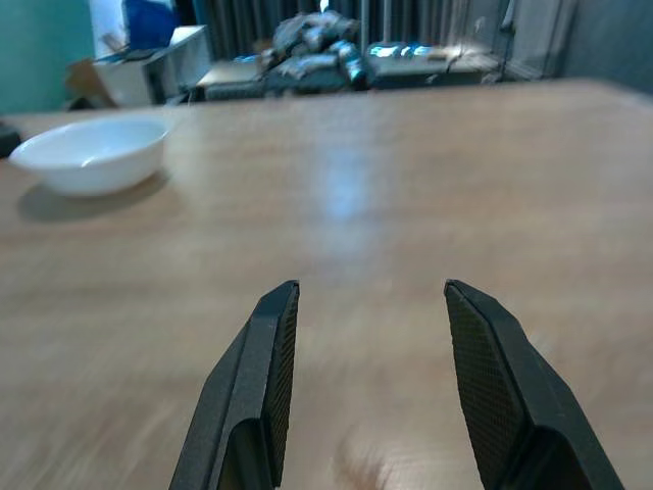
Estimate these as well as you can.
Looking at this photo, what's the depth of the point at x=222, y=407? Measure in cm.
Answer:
6.7 cm.
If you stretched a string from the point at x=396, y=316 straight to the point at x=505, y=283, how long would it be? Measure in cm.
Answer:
The distance is about 8.2 cm.
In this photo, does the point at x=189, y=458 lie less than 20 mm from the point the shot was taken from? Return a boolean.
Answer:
false
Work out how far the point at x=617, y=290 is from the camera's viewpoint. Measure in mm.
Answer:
Looks like 264 mm.
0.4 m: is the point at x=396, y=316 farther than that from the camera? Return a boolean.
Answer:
false
